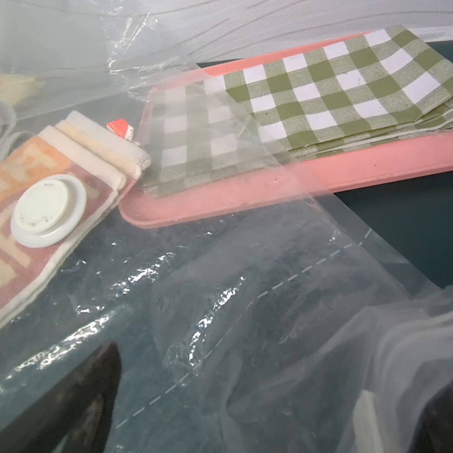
**Question:** Checking alignment with the round white valve: does the arm go left or right?
**Answer:** left

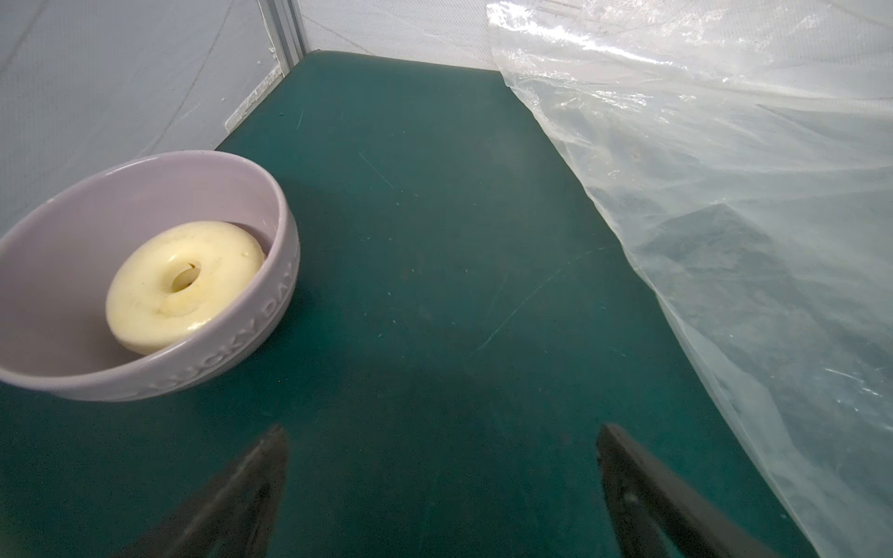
**Question:** Checking alignment with the lilac bowl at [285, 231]: does the arm go left or right?
**Answer:** left

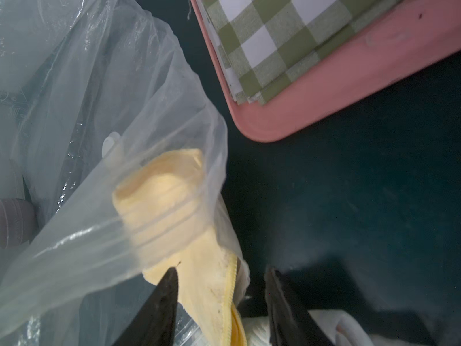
**Question:** Checking alignment with the pink tray at [324, 99]: does the arm go left or right?
**Answer:** right

